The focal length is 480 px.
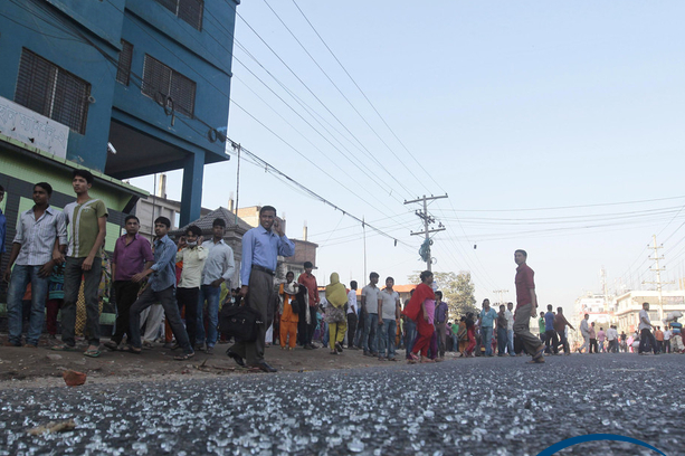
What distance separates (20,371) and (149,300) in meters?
2.07

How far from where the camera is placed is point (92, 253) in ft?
16.6

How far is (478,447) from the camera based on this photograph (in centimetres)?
143

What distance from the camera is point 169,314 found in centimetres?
593

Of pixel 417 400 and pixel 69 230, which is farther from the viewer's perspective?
pixel 69 230

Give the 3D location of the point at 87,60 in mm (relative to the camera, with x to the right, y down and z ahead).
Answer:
(-5834, -3817, 10560)

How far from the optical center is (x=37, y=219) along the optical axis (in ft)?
17.4

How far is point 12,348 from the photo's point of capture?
15.7ft

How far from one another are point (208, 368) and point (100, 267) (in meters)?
1.66

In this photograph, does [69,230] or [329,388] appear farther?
[69,230]

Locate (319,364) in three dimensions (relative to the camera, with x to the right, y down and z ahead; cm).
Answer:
(-37, 211, 729)

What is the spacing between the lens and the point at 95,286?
5.19m

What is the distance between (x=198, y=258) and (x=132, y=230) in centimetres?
112

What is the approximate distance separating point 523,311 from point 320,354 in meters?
3.79

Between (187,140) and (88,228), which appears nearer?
(88,228)

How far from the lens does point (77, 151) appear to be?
10.2 meters

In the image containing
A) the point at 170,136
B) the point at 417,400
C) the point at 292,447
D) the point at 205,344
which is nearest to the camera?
the point at 292,447

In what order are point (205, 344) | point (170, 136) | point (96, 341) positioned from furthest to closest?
point (170, 136), point (205, 344), point (96, 341)

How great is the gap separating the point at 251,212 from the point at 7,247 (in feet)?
136

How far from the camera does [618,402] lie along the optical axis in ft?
8.14

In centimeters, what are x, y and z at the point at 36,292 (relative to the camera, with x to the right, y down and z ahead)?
(-347, 73, 511)

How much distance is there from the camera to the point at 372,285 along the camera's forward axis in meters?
10.2

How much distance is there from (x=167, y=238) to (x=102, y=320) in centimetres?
534
